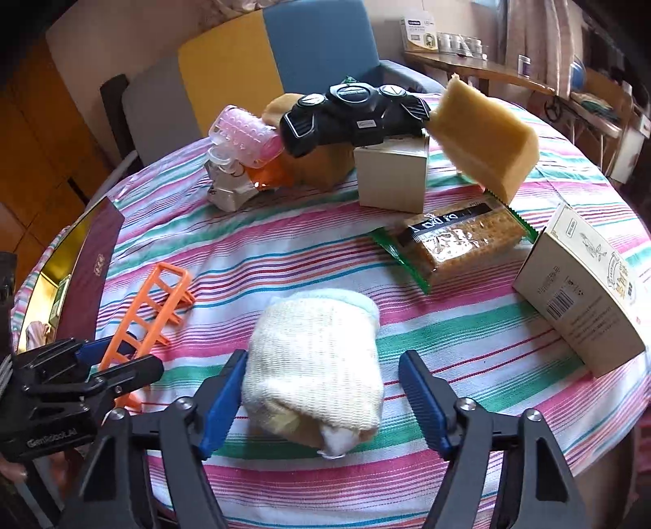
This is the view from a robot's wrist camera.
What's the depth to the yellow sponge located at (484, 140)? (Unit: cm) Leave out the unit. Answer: 12.0
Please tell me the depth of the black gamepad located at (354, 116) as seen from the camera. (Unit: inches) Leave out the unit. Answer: 5.5
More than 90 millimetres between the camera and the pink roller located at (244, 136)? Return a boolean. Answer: True
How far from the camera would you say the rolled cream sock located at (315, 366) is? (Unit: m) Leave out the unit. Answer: 0.090
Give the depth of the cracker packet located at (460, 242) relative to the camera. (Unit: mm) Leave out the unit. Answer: 131
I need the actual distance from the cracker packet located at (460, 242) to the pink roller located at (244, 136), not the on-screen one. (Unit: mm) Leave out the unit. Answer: 180
